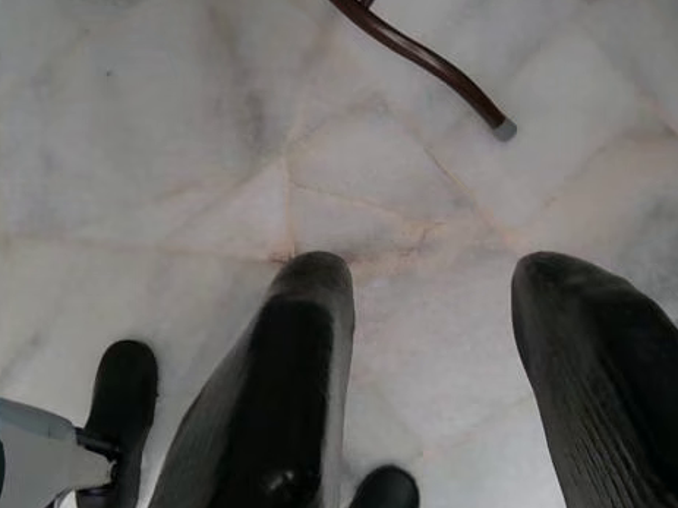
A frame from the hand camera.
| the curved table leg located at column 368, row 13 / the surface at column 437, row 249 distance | 10.9 inches |
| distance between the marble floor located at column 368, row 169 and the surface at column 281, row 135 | 4.7 inches |
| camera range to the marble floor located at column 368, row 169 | 28.7 inches |
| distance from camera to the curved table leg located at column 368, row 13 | 24.4 inches |
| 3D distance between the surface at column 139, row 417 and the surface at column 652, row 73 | 29.8 inches |
